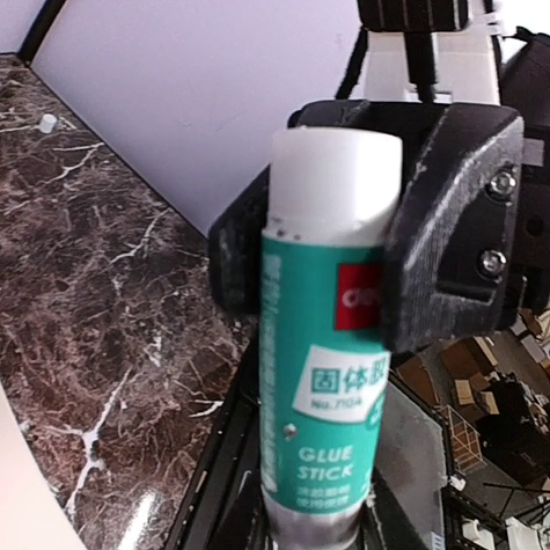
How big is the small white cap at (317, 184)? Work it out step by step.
Real size: about 2.0 cm
Endpoints: (270, 180), (399, 192)
Apparent size = sqrt((399 - 270)^2 + (192 - 180)^2) = 130 px
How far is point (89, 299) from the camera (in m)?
0.416
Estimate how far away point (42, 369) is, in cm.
31.9
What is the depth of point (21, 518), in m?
0.217
